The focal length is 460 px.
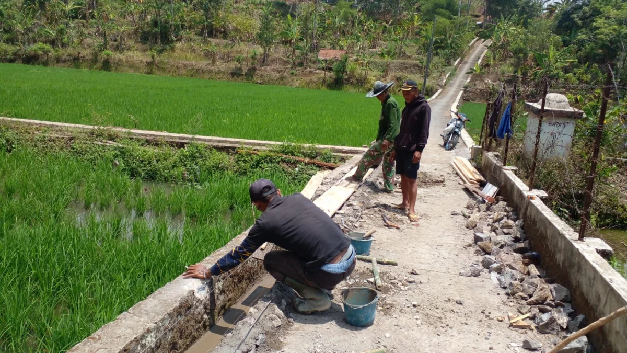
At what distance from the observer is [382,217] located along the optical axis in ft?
18.0

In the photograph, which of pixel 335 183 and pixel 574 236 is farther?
pixel 335 183

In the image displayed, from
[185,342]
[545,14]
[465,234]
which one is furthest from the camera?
[545,14]

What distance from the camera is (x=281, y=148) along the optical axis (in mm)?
8047

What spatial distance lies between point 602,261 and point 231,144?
20.7 ft

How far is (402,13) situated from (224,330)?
55.6 meters

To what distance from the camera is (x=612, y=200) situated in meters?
6.42

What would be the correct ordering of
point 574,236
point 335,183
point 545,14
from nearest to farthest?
1. point 574,236
2. point 335,183
3. point 545,14

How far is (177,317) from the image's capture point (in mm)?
2814

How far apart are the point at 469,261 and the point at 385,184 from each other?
2.37 meters

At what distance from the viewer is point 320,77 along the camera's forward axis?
3164 cm

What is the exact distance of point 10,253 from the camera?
3420 mm

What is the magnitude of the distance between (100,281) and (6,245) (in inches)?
41.4

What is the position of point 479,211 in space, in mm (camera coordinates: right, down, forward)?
(2196, 455, 6027)

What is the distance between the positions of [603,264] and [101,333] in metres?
3.20

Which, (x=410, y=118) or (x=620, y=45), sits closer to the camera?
(x=410, y=118)

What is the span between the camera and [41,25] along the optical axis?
1385 inches

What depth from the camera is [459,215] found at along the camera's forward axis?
5848 millimetres

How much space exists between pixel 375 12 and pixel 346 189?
178 feet

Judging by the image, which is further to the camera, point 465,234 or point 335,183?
point 335,183

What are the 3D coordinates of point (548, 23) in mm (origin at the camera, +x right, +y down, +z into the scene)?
(17402, -11305, 33844)

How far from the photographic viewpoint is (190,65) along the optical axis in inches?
1258

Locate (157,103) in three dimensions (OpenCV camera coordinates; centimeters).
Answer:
(-465, -216, 1356)
